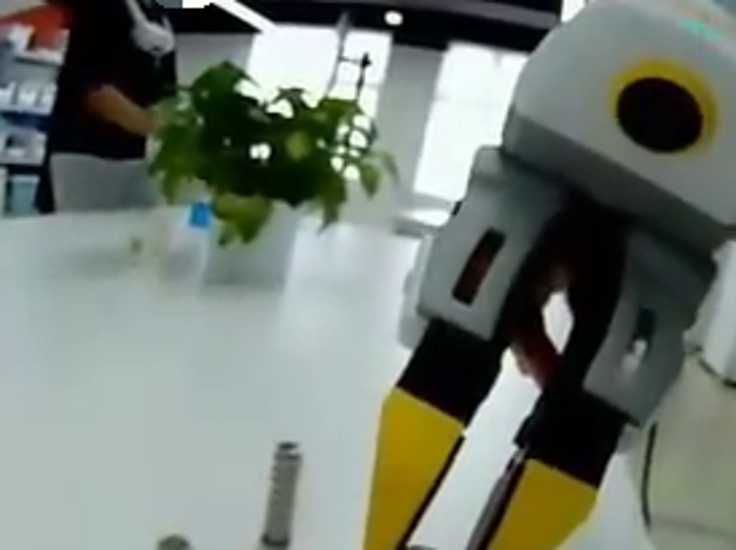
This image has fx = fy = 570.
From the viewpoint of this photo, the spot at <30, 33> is 156.4in away.
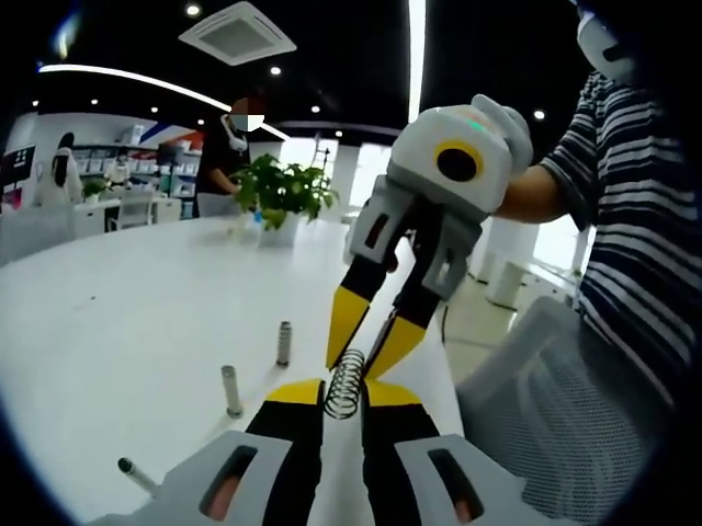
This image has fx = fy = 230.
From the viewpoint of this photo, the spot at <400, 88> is 107.4in away.
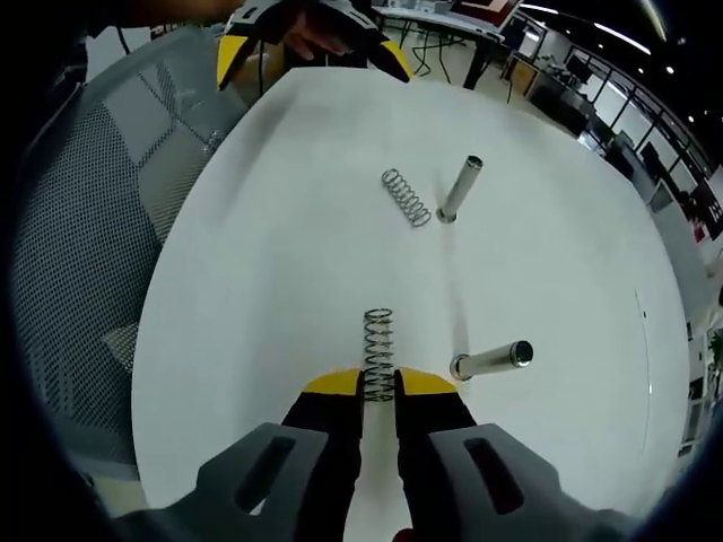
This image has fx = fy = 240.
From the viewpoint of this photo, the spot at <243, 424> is 3.8in away.
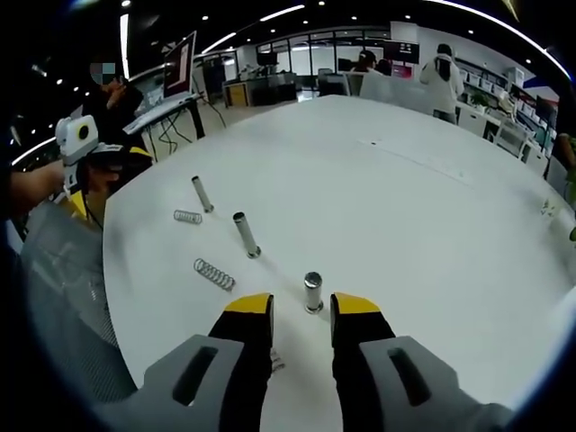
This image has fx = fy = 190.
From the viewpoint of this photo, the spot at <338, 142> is 16.0in away.
